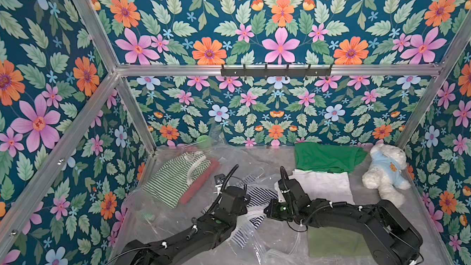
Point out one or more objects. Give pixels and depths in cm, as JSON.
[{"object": "red garment", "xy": [203, 176], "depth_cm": 106.2}, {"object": "green white striped garment", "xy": [168, 184], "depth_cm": 103.9}]
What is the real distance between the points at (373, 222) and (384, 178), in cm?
56.0
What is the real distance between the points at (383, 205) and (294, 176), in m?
0.560
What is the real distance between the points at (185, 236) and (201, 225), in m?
0.082
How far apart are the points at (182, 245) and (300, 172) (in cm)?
68.6
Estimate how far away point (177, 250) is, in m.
0.509
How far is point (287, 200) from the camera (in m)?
0.795
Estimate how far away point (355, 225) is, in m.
0.544
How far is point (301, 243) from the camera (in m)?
0.917
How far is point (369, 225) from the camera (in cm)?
52.9
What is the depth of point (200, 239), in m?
0.577
